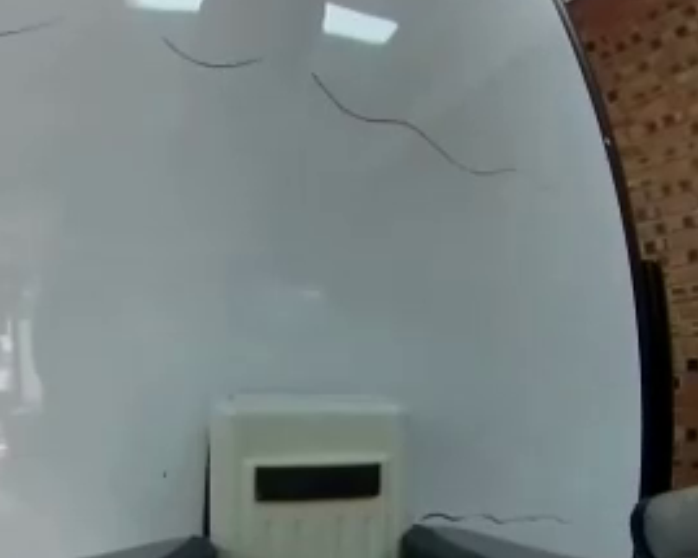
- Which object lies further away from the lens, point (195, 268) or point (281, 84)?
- point (281, 84)
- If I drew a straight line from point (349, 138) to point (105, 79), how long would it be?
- about 9.6 centimeters
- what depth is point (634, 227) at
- about 27.7 centimeters
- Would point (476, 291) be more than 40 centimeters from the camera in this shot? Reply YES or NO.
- NO
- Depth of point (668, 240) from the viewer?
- about 124.3 centimeters
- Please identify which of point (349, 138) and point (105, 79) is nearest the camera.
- point (105, 79)
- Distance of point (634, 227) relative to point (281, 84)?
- about 28.0 centimeters
